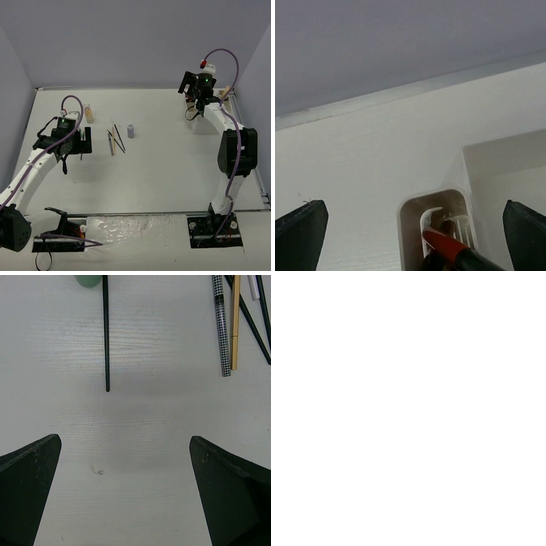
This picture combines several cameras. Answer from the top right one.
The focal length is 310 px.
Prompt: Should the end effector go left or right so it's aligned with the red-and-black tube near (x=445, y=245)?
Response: right

